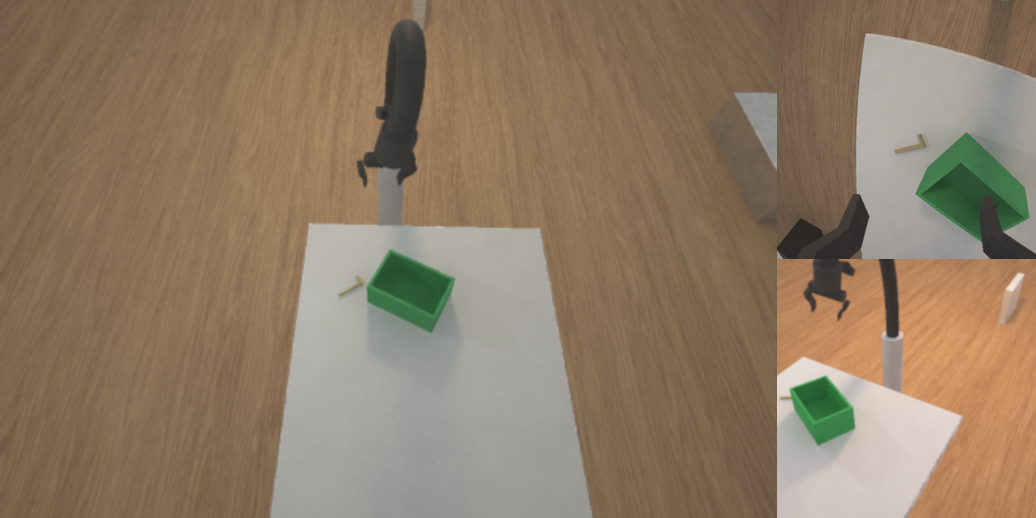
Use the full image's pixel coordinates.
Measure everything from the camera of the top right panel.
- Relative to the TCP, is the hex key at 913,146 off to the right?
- Nope
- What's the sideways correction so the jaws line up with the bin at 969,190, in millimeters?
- Right 76 mm
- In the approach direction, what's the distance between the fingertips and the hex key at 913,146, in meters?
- Approx. 0.253 m
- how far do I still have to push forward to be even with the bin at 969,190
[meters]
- Approx. 0.223 m
